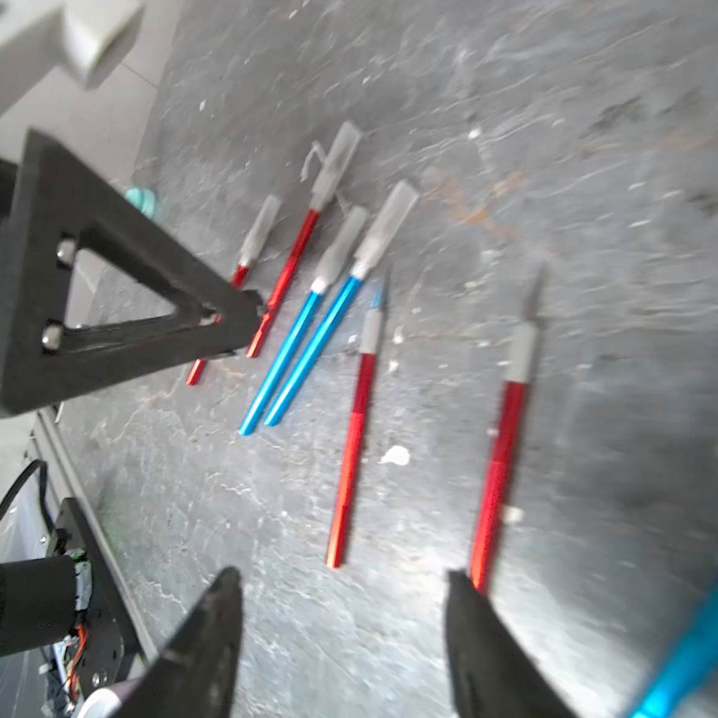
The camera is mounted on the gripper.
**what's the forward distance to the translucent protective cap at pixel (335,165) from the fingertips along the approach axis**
Roughly 0.196 metres ahead of the tips.

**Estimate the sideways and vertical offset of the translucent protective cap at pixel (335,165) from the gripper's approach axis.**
Move the gripper 0.010 metres to the left and 0.072 metres up.

